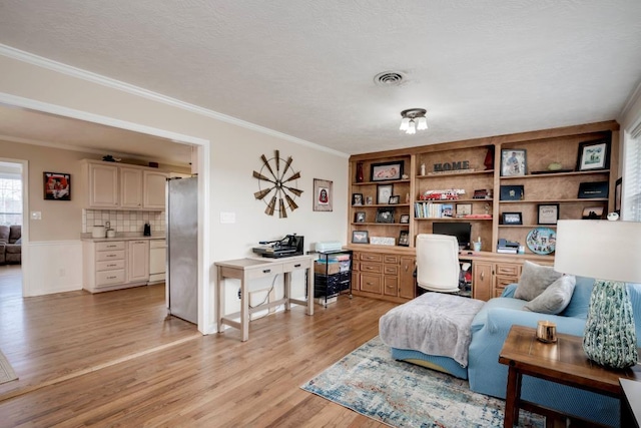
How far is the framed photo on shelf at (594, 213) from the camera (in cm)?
382.3
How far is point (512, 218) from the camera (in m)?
4.309
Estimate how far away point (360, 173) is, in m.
5.760
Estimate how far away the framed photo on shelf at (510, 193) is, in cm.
430.5
